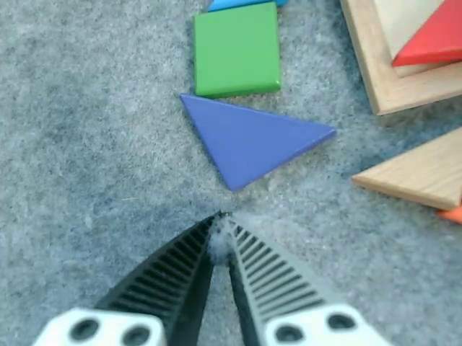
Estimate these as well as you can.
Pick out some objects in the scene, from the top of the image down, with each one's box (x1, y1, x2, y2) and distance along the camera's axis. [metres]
- red triangle block: [393, 0, 462, 66]; 0.112 m
- wooden tray: [341, 0, 462, 115]; 0.119 m
- green square block: [194, 1, 281, 97]; 0.131 m
- blue triangle block: [180, 94, 336, 191]; 0.127 m
- wooden triangle block: [352, 128, 462, 210]; 0.111 m
- orange block: [438, 205, 462, 224]; 0.111 m

